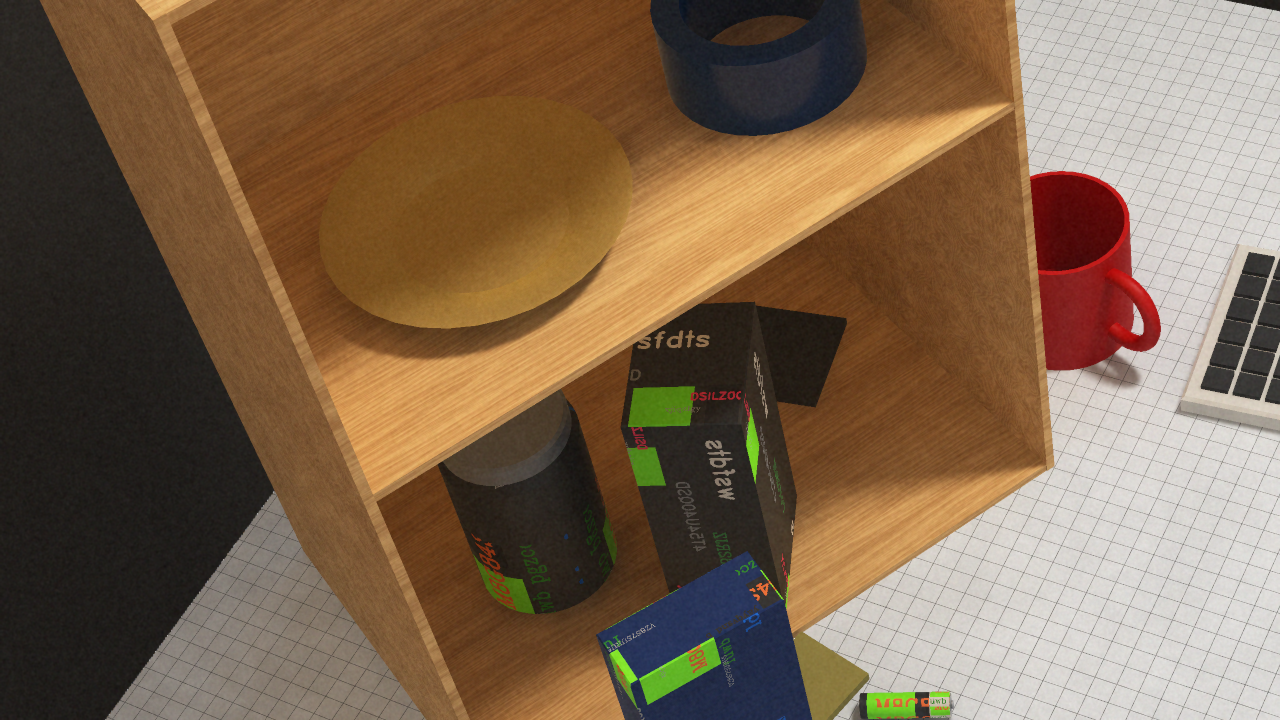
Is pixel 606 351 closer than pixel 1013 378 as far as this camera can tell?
Yes

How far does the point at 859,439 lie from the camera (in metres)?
1.469

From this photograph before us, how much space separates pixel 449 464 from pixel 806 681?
0.235 meters

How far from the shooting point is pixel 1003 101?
1.214 meters

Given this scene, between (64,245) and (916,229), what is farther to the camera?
(64,245)

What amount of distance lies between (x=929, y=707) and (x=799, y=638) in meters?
0.092

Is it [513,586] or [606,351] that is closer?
[606,351]

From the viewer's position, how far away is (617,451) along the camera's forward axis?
58.94 inches

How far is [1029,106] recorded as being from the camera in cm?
163.6

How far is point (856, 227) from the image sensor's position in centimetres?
149.2

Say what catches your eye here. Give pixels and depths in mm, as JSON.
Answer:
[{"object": "box", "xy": [710, 445], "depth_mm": 1282}, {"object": "battery", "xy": [906, 705], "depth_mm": 1332}]

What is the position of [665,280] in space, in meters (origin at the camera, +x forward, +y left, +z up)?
(1.176, -0.012, 0.039)

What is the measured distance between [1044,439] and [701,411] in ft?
0.809

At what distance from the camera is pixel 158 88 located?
980mm

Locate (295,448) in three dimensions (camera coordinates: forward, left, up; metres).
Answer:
(1.240, 0.176, -0.045)

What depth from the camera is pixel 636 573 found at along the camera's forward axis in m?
1.433

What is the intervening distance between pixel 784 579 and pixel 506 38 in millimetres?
347

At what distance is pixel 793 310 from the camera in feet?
5.075
